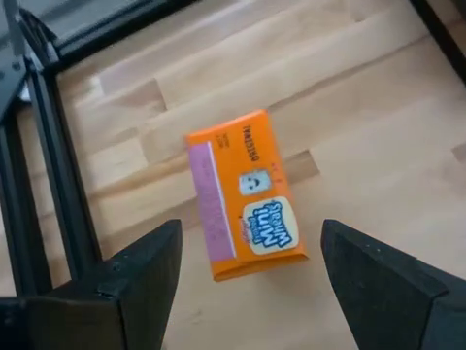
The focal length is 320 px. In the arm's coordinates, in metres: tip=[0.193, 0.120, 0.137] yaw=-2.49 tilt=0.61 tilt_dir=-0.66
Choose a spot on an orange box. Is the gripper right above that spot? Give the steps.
Orange box: at (246, 209)
Where the gripper would land: (259, 237)
Gap right in the image ~ -0.006 m
Gap up in the image ~ 0.012 m
Image right, in the arm's axes = (cos(yaw), sin(yaw)) = (cos(-2.49), sin(-2.49)) = (-0.795, -0.606)
Image up, in the arm's axes = (-sin(yaw), cos(yaw)) = (0.606, -0.795)
Move = gap right * image right + gap up * image up = -0.006 * (-0.795, -0.606) + 0.012 * (0.606, -0.795) = (0.012, -0.006) m
Target = tip + move = (0.193, 0.120) + (0.012, -0.006) = (0.205, 0.114) m
Length of the move = sqrt(0.012**2 + (-0.006)**2) = 0.013 m
Lined up (within 0.02 m)? 0.013 < 0.02, so yes
